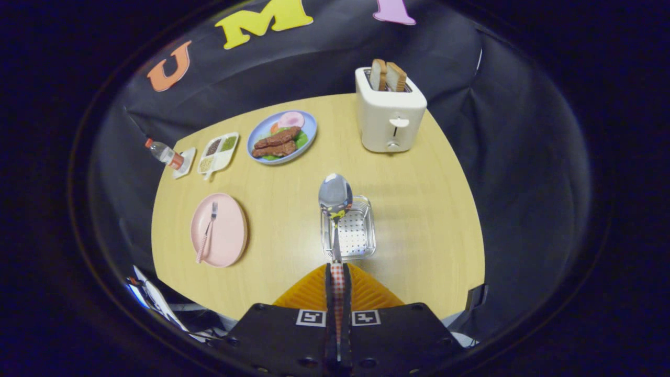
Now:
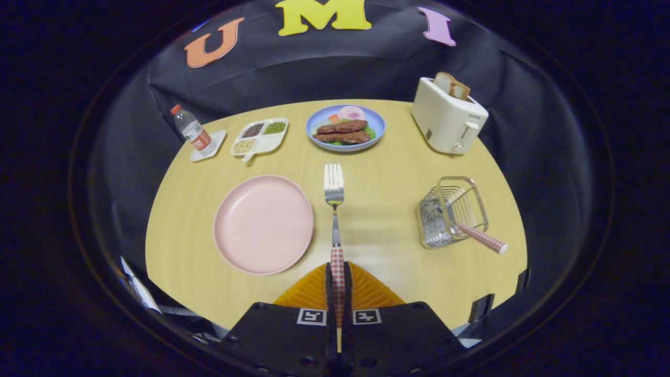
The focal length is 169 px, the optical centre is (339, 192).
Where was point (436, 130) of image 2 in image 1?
[365, 129]
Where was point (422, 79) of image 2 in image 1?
[356, 71]
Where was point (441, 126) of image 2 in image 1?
[367, 127]
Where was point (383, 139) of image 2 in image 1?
[315, 145]
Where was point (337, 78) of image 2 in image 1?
[285, 79]
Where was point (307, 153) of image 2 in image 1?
[249, 167]
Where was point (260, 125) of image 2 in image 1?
[218, 142]
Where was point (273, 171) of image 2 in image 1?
[224, 187]
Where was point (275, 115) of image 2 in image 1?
[231, 129]
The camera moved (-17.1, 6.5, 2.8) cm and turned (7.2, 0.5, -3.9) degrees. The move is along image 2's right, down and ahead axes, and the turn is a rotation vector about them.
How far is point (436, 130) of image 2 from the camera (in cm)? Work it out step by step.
In image 1: (365, 129)
Lens distortion: too large to triangulate
Estimated depth ≈ 32.8 cm
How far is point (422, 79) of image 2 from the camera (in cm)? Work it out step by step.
In image 1: (356, 71)
Lens distortion: too large to triangulate
Estimated depth ≈ 32.1 cm
